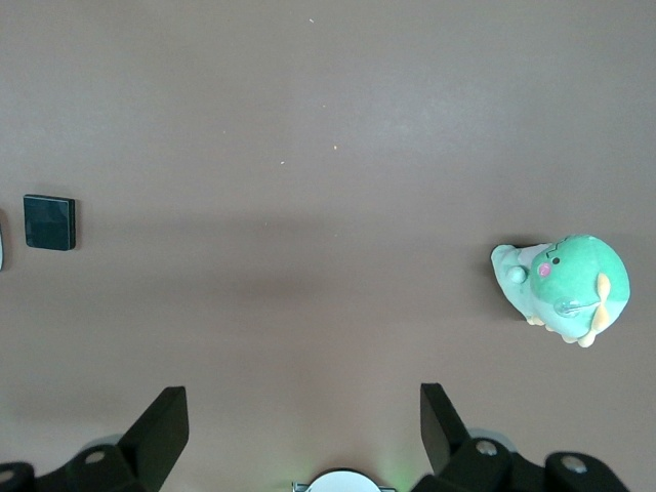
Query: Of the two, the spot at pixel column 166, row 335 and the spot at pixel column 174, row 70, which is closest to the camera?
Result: the spot at pixel column 174, row 70
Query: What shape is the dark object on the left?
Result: It is roughly square with slightly rounded corners.
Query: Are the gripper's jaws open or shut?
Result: Open
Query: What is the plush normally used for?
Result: It is normally used as a soft toy to play with or cuddle.
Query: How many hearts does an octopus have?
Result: Three hearts
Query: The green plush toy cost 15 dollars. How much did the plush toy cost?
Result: 15 dollars
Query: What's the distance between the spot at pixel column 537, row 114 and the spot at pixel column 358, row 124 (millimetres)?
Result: 259 mm
